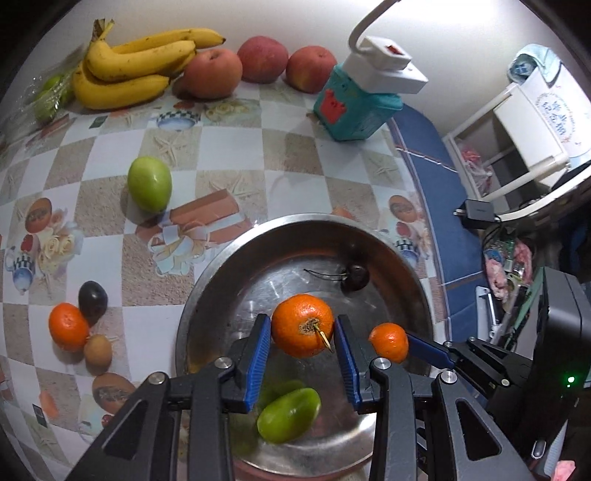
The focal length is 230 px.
Input: Length of the straight line joining the steel bowl at <222, 266> and the point at <428, 286>, in cm?
Output: 25 cm
Input: I'm trying to tell which is farther from the camera, the stem at <333, 276> or the green fruit at <287, 414>.
Output: the stem
Input: Please report the distance between the lens and the steel bowl at <222, 266>. Report lengths in cm.
Output: 15 cm
Input: Distance of the teal box at <354, 108> from the lens, in cm?
Output: 21 cm
Input: Along the viewing direction, how far away is the point at <434, 247>, in cm?
Output: 28 cm
